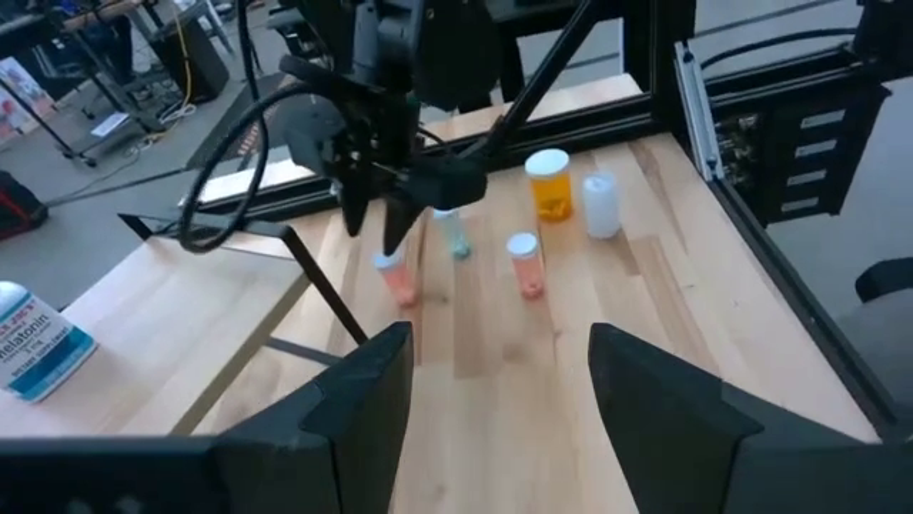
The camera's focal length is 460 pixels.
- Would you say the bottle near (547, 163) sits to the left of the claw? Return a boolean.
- False
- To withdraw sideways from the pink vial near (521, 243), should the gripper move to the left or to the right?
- Left
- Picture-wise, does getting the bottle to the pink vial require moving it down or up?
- Down
